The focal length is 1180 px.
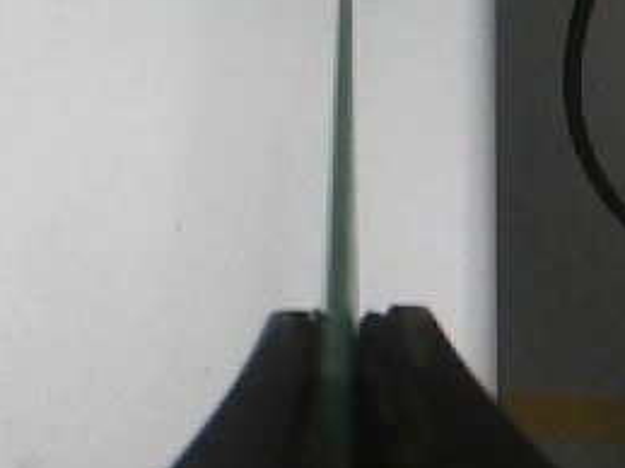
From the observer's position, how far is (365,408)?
0.11 m

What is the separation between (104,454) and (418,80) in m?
0.14

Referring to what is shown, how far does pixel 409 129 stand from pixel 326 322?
0.727 feet

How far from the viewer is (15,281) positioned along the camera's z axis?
32.4 centimetres

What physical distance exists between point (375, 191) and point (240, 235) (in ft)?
0.13

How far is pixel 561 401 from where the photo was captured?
3.947 ft

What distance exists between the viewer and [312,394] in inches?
4.02

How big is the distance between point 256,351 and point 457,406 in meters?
0.02

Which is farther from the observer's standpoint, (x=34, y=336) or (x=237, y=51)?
(x=237, y=51)

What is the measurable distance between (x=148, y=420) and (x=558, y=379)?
96.5 centimetres

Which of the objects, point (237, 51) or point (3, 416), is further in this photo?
point (237, 51)

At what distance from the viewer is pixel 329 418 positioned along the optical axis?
103mm

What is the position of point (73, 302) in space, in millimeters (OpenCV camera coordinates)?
(-63, 18, 319)

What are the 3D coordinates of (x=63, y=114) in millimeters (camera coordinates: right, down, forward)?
(-74, -36, 352)

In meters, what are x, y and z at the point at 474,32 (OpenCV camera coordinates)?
(0.049, -0.061, 0.354)

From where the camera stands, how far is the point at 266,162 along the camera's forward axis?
0.34 metres

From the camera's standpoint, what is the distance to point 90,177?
1.113ft

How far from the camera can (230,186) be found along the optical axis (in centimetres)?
33.3

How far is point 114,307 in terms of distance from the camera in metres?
0.32
